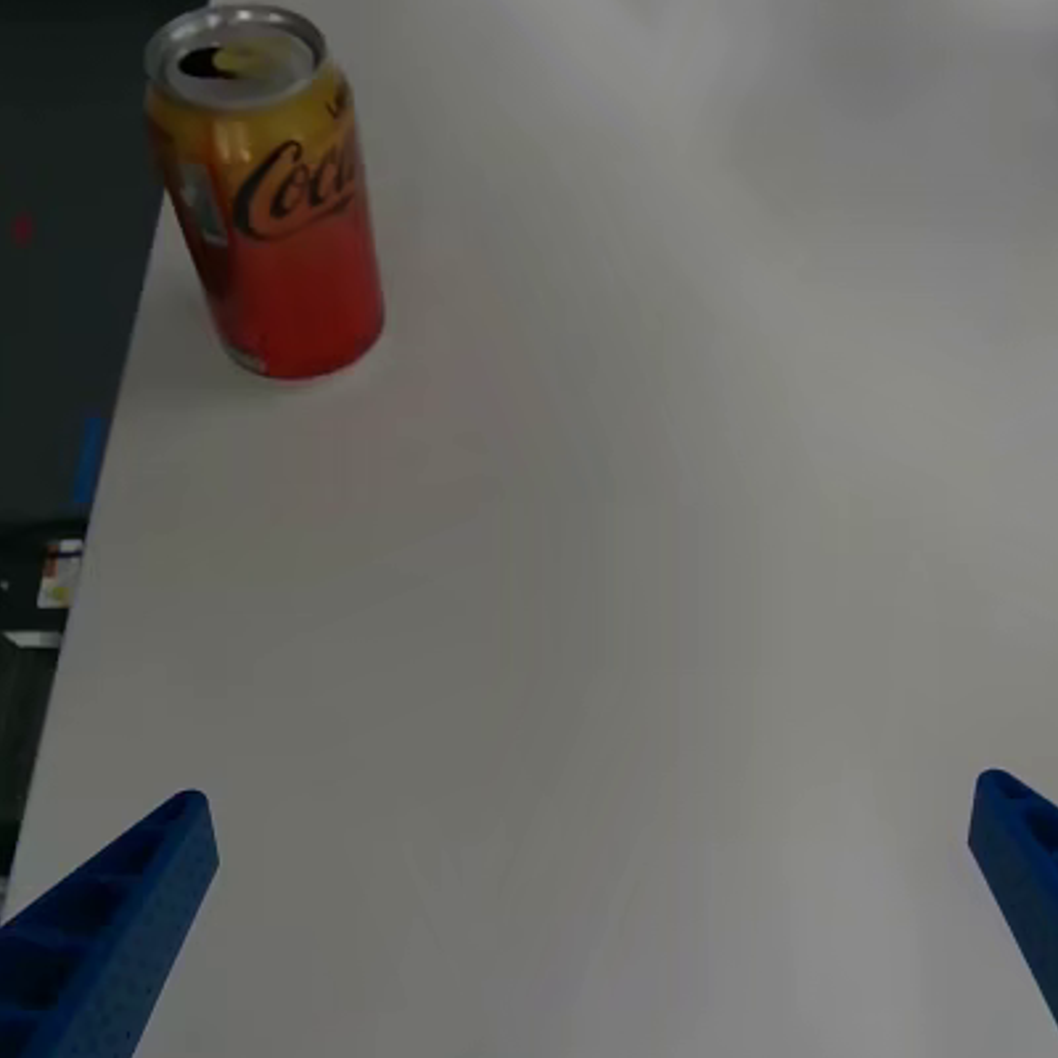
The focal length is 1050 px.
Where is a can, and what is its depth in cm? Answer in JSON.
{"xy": [268, 189], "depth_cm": 31.5}
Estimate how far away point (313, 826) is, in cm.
29.5
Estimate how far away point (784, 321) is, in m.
0.440
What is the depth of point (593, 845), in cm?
30.4
